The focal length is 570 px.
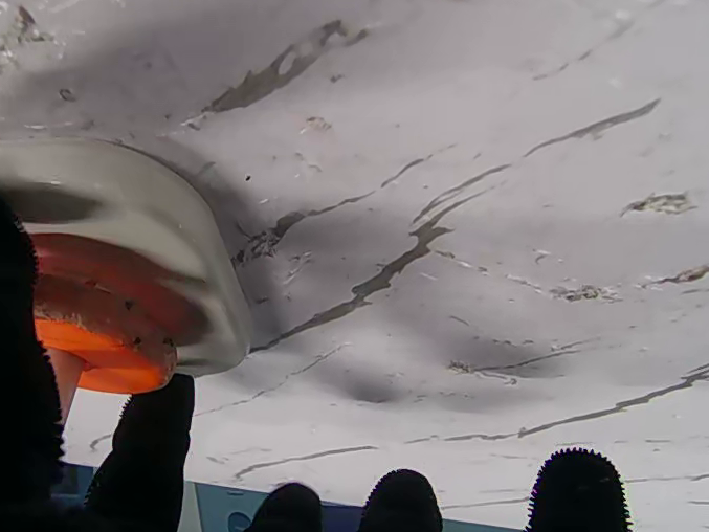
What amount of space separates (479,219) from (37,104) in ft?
0.259

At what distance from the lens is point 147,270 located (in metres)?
0.108

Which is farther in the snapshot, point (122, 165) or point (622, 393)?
point (622, 393)

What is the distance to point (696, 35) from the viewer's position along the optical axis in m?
0.077

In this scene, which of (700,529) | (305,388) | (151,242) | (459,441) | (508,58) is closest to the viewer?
(508,58)

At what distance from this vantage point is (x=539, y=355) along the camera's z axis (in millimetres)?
150

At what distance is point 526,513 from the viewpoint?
0.934 ft

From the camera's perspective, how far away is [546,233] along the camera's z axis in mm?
110

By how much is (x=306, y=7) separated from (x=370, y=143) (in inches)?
0.99

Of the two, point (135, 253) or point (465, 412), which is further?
point (465, 412)

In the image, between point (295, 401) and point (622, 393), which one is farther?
point (295, 401)

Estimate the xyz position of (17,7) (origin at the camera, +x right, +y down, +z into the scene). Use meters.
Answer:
(-0.048, -0.037, 0.075)

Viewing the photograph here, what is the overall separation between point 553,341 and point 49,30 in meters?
0.122

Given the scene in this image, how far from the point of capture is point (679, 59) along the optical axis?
0.262ft

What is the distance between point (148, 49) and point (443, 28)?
4.1cm

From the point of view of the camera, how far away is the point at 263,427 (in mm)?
227

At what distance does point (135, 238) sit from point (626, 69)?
78 mm

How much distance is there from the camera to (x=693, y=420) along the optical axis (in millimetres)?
173

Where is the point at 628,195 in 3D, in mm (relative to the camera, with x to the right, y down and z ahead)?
(42, -11, 101)

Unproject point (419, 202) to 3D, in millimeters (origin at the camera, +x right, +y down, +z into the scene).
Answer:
(11, -11, 105)

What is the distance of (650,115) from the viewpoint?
0.287 feet

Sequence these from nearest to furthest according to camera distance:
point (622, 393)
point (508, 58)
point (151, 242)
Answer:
point (508, 58)
point (151, 242)
point (622, 393)
